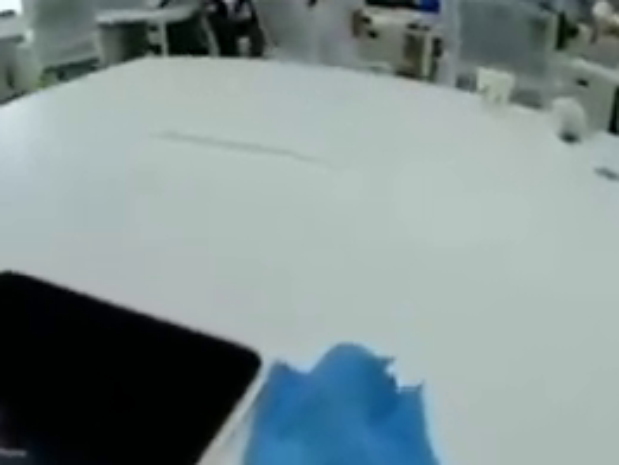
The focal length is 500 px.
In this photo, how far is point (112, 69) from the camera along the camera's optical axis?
117.5 centimetres

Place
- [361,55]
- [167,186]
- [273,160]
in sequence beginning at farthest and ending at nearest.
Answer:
1. [361,55]
2. [273,160]
3. [167,186]

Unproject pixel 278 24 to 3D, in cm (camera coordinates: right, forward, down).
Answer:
(-10.9, 242.8, -107.3)

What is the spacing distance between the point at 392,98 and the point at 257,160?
0.460 m

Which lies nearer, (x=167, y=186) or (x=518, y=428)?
(x=518, y=428)

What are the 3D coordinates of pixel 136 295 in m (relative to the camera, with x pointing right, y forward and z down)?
(-0.119, 0.329, 0.042)

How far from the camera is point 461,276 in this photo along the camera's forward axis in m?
0.385

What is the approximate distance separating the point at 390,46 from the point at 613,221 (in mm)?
2378

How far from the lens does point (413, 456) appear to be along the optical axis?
0.211 metres

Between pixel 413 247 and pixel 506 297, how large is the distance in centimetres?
9.0

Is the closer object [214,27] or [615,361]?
[615,361]

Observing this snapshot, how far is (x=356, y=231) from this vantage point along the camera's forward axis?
0.435m

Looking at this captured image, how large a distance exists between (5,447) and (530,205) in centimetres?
55.0

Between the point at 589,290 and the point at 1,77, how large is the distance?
190.34 inches

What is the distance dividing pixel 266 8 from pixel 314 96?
177.5cm

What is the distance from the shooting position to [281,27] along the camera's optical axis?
2427mm

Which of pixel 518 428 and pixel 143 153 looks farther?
pixel 143 153

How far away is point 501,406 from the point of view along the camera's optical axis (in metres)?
0.266

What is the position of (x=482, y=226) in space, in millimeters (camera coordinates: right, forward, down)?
(170, 471, -11)

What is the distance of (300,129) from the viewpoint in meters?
0.701

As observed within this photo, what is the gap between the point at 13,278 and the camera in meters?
0.328

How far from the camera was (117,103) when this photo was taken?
838 mm

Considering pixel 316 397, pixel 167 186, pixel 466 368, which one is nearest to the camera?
pixel 316 397
